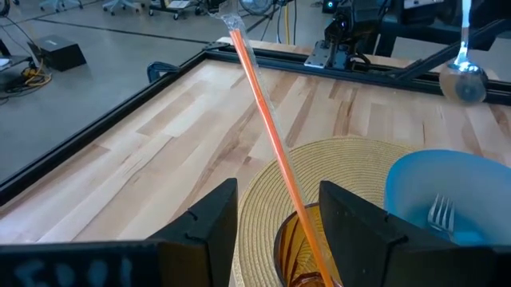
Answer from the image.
- Per the end effector's camera, does it need to go up or down to point at the spoon near 462,73? Return JSON.
- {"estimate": "up"}
- How far is the spoon near 462,73 in front of your fingers, counting only the gripper's forward direction? Measure in centimeters. A rough figure will do. Return JSON.
- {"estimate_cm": 20}
- Where does the spoon near 462,73 sit laterally compared with the fingertips? Measure in centimeters. A rough figure will do. Return JSON. Count right as positive.
- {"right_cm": 22}
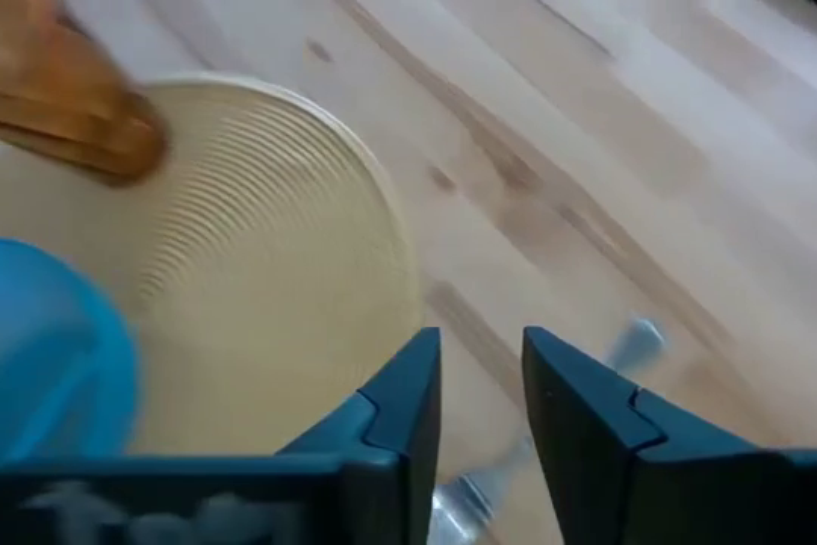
- How far is the fork near 633,344 in front of your fingers, counting only the gripper's forward direction? Measure in centimeters. A rough figure will do. Return JSON.
- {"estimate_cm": 15}
- Where does the fork near 633,344 sit laterally compared with the fingertips? Measure in centimeters. A rough figure will do. Return JSON. Use signs: + is right.
- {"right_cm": 9}
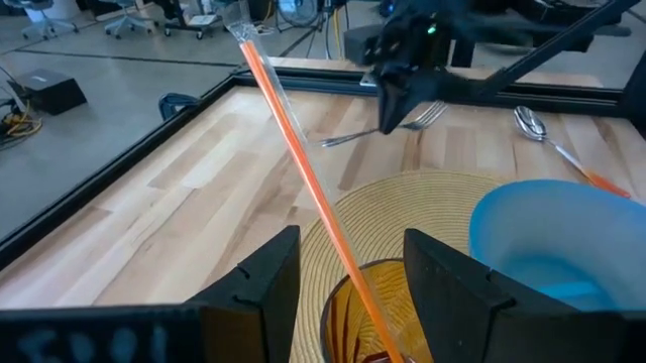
- How far is the orange straw near 291,133 in front of your fingers, counting only the gripper's forward direction? Measure in centimeters. A rough figure will do. Return JSON.
- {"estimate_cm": 11}
- Where does the orange straw near 291,133 sit laterally compared with the fingertips? Measure in centimeters. A rough figure will do. Return JSON. Use signs: + is right.
- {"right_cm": -3}
